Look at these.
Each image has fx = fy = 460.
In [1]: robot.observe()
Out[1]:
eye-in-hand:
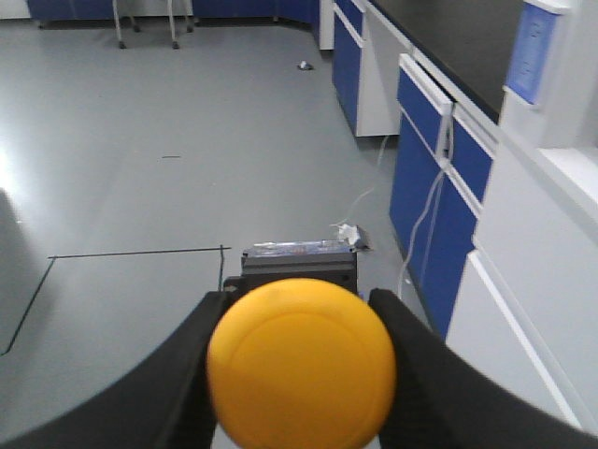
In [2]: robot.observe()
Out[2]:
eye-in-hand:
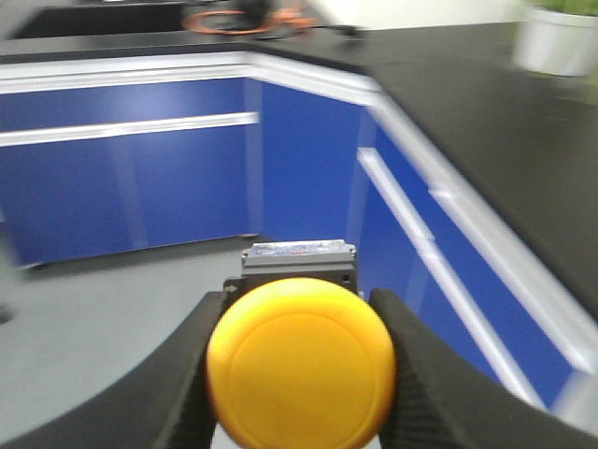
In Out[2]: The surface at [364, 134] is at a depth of 1.19 m.
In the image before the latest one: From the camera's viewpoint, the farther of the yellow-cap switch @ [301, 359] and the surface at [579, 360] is the surface at [579, 360].
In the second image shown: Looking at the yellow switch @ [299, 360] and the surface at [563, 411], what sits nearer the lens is the yellow switch @ [299, 360].
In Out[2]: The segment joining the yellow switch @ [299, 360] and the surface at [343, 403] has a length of 0.01 m.
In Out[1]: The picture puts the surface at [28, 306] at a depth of 1.53 m.
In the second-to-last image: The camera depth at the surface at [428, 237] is 1.34 m.
